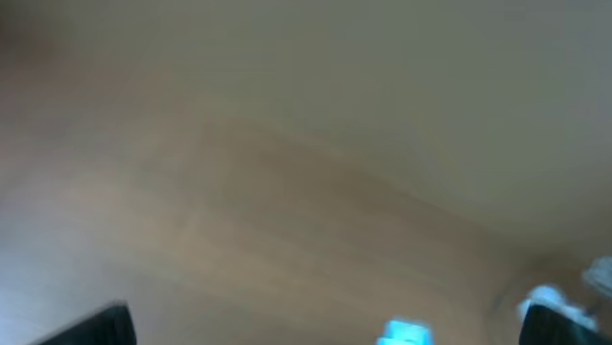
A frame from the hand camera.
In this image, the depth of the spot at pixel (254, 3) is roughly 67.9 centimeters.
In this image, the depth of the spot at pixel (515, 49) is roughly 65.0 centimeters.
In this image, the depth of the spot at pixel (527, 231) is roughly 87.2 centimeters.
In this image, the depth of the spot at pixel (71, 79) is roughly 65.9 centimeters.
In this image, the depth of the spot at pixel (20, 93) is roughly 59.7 centimeters.
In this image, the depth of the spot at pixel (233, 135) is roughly 71.2 centimeters.
